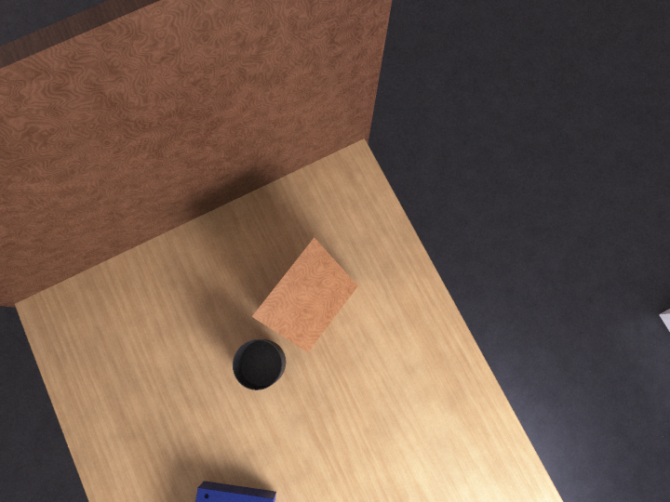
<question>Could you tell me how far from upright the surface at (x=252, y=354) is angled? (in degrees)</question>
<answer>90</answer>
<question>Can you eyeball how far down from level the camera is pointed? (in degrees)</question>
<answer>79</answer>
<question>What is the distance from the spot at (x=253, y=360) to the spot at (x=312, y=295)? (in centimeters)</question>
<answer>17</answer>
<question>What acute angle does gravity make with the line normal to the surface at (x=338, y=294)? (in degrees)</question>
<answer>60</answer>
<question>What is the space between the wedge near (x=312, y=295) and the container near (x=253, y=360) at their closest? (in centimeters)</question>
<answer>2</answer>
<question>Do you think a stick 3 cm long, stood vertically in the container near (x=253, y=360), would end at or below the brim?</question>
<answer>Yes.</answer>
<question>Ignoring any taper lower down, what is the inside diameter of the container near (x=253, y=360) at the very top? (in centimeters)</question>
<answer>8</answer>
